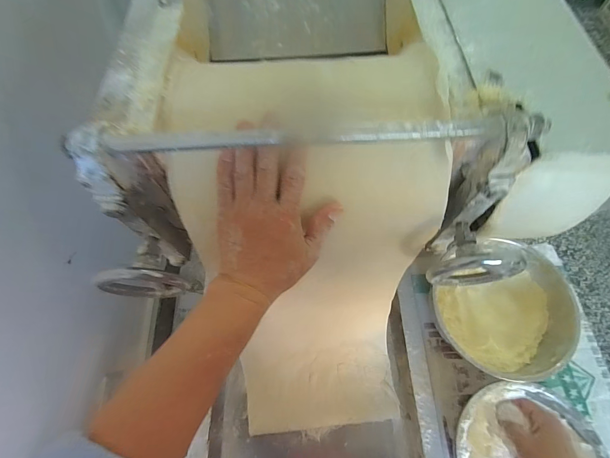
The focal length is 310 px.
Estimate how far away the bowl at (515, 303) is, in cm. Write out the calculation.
Edge pixels: (445, 339), (570, 286)
True size ~ 25.9 cm
Apparent size = sqrt((570 - 445)**2 + (339 - 286)**2) = 136 px
Distance = focal length * true size / apparent size = 310 * 25.9 / 136 = 59.0 cm
